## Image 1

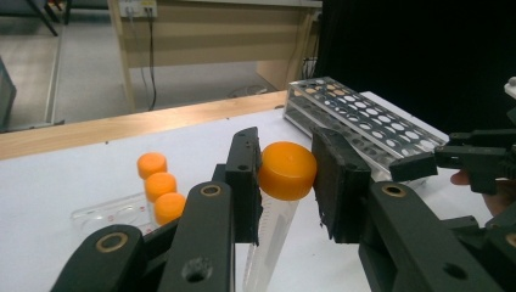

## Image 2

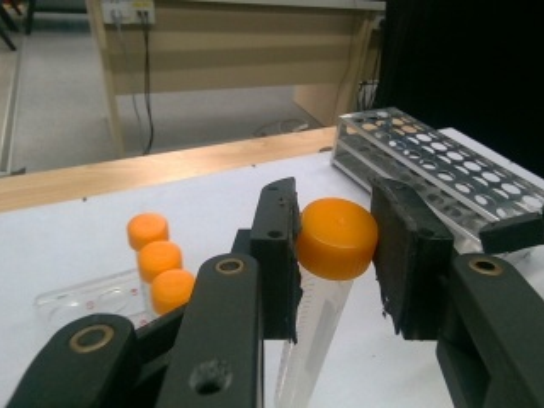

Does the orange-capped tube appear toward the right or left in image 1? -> left
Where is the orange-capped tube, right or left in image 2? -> left
